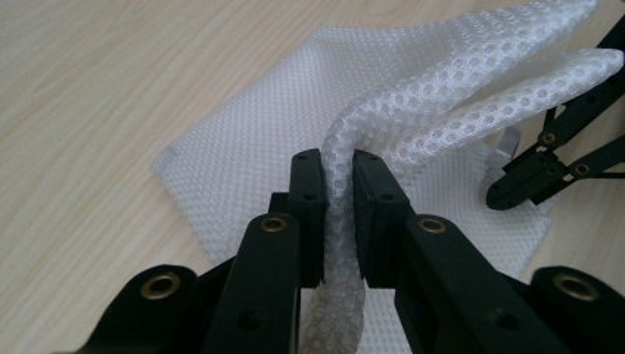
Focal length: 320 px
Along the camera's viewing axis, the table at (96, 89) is 0.238 metres out.
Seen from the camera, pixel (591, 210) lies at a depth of 0.200 metres.
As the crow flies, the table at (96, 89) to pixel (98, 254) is 0.127 metres.
